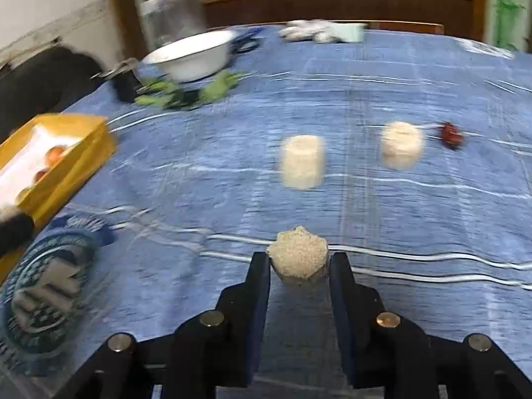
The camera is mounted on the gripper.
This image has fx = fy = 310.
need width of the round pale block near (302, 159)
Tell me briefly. 3.2 centimetres wide.
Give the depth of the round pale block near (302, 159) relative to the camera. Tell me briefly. Maybe 21.3 centimetres.
